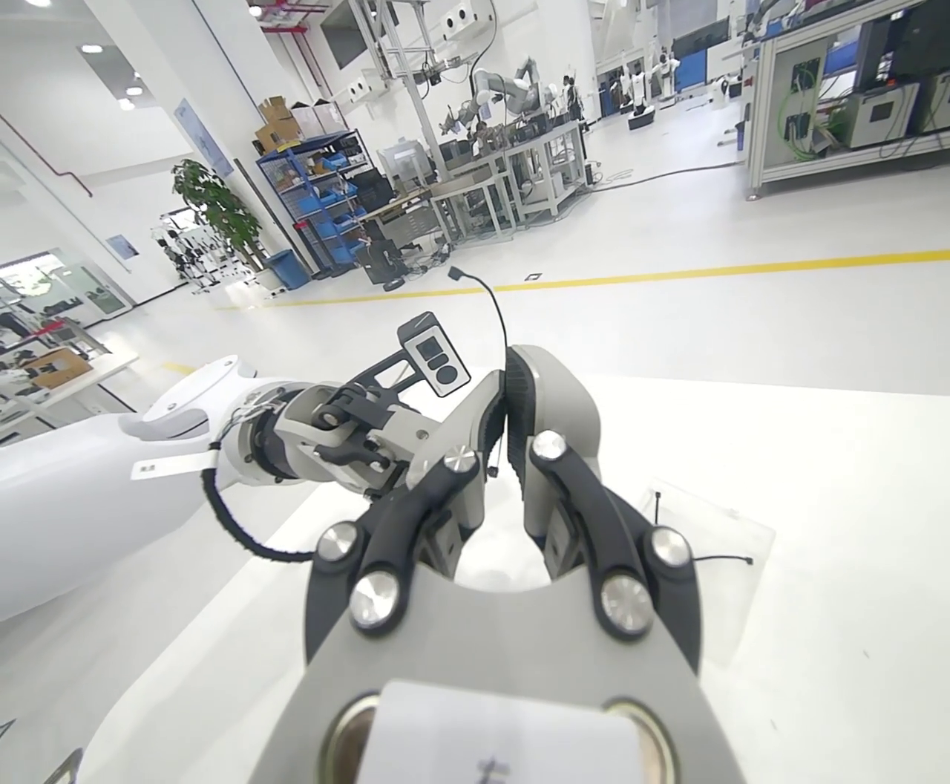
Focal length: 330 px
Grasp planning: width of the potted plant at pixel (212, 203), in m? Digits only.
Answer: 0.517
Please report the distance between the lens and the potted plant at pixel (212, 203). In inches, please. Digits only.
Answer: 165.2
